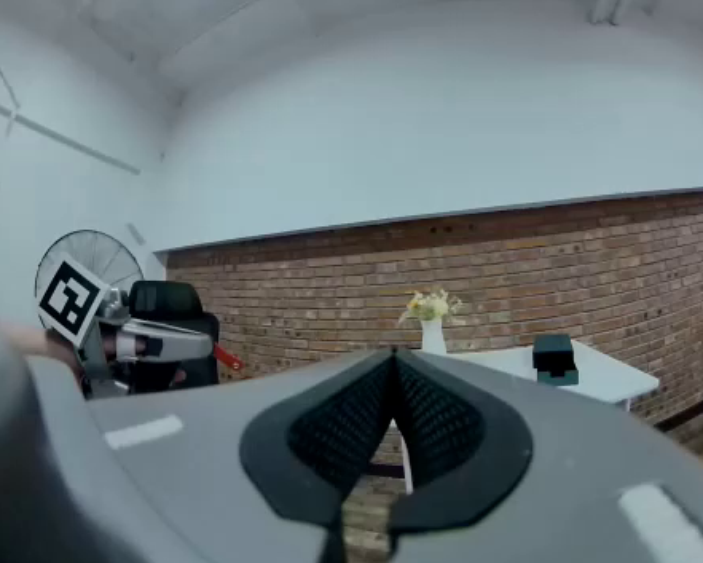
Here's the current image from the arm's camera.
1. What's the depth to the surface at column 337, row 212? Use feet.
about 4.0 feet
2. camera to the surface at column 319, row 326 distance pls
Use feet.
about 4.7 feet
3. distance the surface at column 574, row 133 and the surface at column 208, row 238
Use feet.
about 7.7 feet
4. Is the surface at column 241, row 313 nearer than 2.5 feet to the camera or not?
no
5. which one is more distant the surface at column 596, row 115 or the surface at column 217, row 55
the surface at column 217, row 55
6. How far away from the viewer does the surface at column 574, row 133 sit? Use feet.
about 2.4 feet
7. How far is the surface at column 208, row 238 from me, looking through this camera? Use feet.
about 5.3 feet
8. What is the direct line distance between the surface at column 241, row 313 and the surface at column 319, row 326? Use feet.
about 2.0 feet
